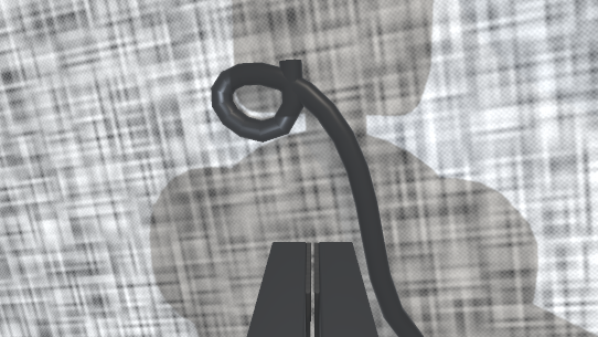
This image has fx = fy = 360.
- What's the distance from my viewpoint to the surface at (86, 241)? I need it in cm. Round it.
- About 14 cm.
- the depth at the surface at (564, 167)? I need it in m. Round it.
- That's 0.10 m.
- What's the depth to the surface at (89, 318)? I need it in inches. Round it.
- Somewhere near 6 in.
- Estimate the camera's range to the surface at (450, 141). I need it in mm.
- 104 mm.
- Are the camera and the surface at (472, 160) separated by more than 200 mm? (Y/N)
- N
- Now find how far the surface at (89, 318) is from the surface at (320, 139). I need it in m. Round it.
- Roughly 0.11 m in a straight line.
